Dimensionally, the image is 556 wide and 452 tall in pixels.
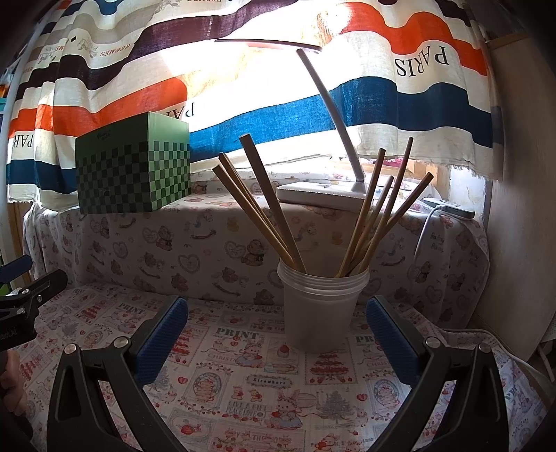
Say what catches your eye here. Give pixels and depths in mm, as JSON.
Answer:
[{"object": "chopsticks", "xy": [251, 202], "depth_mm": 169}, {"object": "translucent cup", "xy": [320, 306], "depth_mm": 189}, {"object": "cloth-covered desk", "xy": [263, 375], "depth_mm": 183}]

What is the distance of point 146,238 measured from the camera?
10.87 inches

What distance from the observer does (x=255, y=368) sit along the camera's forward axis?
0.192 metres

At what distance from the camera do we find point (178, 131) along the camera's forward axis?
0.943ft

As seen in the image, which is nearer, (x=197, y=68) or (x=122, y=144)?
(x=122, y=144)

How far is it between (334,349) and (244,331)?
0.375 ft

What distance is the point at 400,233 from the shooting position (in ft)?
0.850

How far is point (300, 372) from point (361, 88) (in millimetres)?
336

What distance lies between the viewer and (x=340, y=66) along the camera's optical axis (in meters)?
0.217

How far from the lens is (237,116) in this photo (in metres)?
0.330

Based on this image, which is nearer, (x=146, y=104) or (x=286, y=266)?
(x=286, y=266)

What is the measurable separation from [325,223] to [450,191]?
33.0cm

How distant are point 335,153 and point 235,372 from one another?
0.333 meters

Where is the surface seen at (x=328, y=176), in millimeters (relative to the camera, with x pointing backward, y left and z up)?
(-359, -89, 101)

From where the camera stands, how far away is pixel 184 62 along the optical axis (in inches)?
10.97

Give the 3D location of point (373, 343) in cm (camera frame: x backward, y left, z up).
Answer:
(-22.1, -11.8, -13.5)

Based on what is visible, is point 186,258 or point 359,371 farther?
point 186,258

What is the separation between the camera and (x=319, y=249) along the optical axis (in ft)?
0.895
